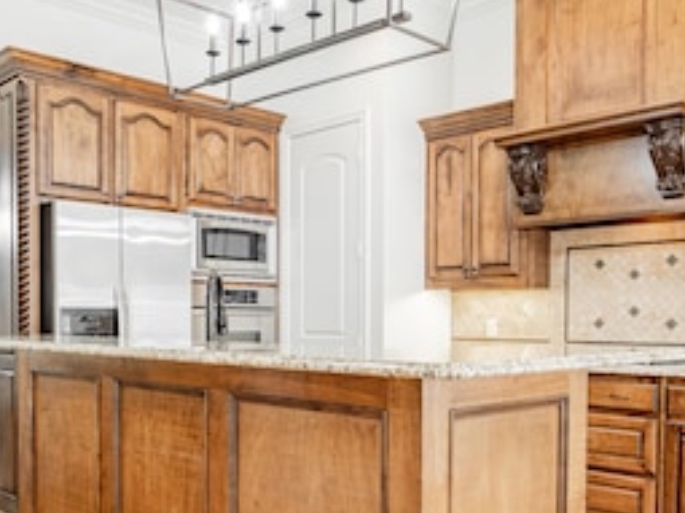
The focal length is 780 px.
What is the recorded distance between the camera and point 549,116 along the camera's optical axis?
4.30m

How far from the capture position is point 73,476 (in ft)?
9.21

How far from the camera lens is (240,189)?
5.54m

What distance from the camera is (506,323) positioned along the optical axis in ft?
16.9

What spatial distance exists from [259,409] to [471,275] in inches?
125

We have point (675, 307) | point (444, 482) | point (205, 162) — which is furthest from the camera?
point (205, 162)

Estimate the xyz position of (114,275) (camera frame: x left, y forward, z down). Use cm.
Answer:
(138, 470, 13)

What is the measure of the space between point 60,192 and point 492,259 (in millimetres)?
2620

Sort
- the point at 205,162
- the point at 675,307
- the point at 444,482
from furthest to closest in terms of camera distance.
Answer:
the point at 205,162 > the point at 675,307 > the point at 444,482

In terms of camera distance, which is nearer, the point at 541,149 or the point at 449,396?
the point at 449,396

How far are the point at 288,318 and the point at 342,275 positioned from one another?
0.64 metres

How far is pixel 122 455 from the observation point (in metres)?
2.53

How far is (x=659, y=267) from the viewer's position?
439 centimetres

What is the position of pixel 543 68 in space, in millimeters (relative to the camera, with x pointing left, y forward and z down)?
(-1084, 4341, -986)

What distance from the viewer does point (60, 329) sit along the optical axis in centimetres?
435

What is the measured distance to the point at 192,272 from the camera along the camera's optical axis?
5.18 meters

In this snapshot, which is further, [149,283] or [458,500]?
[149,283]

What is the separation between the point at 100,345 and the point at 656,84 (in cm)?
294

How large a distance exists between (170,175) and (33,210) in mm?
980

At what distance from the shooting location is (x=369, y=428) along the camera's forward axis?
5.76 ft

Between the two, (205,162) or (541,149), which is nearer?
(541,149)

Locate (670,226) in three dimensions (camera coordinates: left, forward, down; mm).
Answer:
(-1775, 4281, -138)

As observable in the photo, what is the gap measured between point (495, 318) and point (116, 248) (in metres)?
2.49
